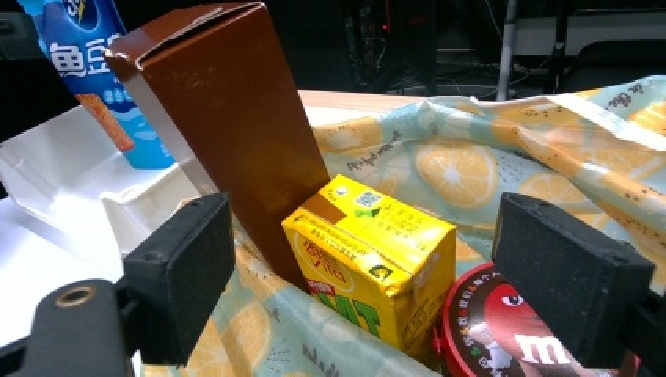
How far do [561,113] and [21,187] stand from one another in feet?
1.754

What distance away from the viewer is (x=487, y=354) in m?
0.121

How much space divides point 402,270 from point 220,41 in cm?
9.9

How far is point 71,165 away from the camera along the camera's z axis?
0.453 meters

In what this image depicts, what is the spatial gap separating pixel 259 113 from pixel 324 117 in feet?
1.139

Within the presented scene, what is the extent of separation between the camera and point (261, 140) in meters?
0.136

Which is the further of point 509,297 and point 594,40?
point 594,40

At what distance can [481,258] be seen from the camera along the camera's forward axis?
0.751 feet

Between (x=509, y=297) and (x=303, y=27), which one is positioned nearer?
(x=509, y=297)

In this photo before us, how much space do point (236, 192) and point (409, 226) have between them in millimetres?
70

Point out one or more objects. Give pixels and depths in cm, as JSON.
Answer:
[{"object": "round red tin", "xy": [509, 330], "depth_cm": 12.5}]

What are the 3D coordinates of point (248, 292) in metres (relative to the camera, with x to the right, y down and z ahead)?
(-0.049, 0.062, 0.200)

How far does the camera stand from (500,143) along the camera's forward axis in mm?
206

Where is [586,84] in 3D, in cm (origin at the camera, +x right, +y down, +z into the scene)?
(62.8, -25.7, 83.6)

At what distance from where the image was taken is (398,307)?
0.121 metres

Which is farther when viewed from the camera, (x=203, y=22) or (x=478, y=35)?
(x=478, y=35)

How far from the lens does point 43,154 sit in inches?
16.72

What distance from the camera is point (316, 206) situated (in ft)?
0.502
